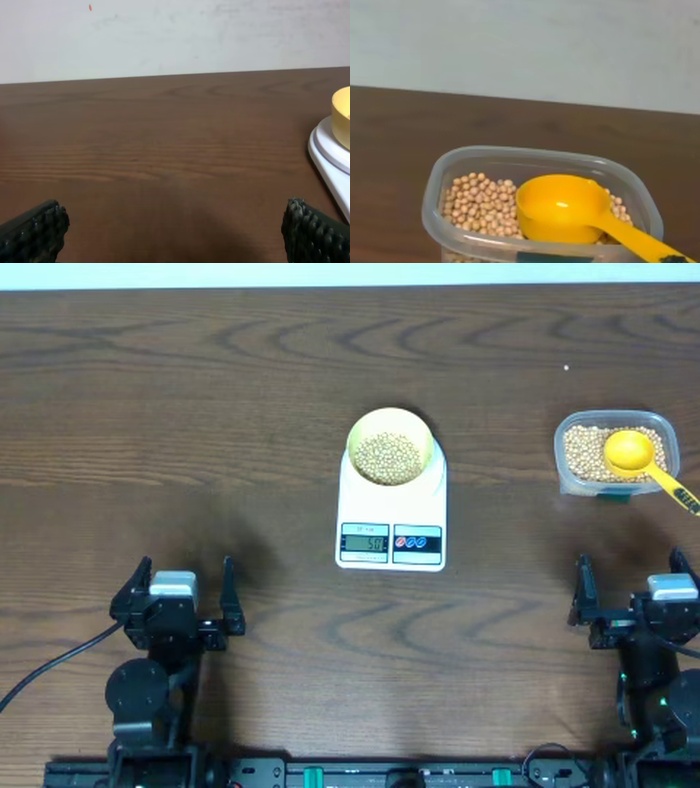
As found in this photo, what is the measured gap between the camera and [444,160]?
313 millimetres

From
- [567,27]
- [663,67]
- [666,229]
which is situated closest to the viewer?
[666,229]

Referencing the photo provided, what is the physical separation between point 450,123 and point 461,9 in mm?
154

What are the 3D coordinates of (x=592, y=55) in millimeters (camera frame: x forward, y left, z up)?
(608, -90, 104)

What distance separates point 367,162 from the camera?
42.8 cm

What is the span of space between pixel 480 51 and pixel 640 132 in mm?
241

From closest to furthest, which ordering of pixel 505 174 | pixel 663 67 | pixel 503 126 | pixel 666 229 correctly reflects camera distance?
pixel 505 174
pixel 666 229
pixel 503 126
pixel 663 67

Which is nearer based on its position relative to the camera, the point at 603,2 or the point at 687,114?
the point at 603,2

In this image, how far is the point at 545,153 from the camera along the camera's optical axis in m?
0.347

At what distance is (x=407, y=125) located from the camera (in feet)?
1.674

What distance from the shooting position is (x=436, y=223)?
255 mm

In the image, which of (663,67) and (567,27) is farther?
(663,67)

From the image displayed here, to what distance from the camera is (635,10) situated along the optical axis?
58.6cm

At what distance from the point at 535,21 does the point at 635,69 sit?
15.9cm

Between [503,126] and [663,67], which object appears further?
[663,67]

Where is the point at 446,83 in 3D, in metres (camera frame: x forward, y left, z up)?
(0.605, 0.115, 0.069)

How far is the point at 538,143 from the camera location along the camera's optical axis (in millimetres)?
513

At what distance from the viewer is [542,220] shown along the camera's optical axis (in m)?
0.301

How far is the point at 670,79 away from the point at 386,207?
448 millimetres

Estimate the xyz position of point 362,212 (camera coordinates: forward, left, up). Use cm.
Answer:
(35.7, 14.4, -7.1)

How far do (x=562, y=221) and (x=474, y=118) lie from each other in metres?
0.283

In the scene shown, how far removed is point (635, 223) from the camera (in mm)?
300

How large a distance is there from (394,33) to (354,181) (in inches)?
9.80
